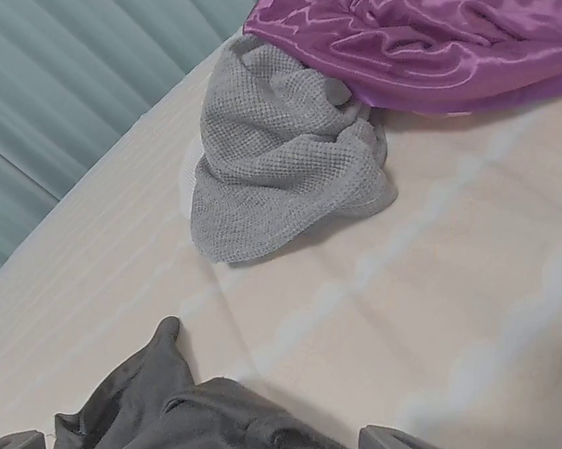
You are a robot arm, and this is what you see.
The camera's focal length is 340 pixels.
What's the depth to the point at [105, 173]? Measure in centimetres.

80.4

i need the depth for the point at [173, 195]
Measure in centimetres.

40.9

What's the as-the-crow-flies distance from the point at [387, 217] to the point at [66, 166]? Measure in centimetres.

148.0

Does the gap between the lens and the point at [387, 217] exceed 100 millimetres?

yes

